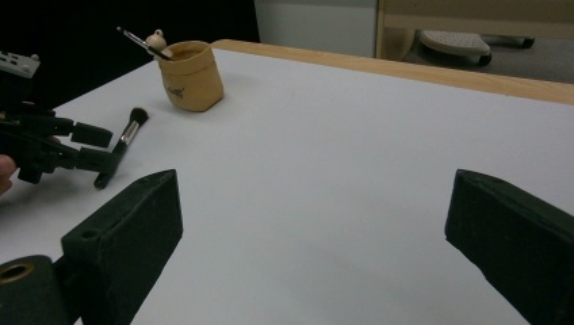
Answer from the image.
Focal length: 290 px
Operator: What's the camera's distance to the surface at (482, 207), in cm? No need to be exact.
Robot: About 8 centimetres.
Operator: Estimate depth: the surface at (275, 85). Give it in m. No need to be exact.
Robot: About 0.45 metres.
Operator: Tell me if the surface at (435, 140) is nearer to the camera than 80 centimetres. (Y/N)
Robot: Y.
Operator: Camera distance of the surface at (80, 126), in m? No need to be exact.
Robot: About 0.34 metres.
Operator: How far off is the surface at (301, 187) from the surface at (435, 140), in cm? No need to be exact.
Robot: About 15 centimetres.
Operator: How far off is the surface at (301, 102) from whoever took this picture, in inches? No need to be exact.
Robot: About 16 inches.
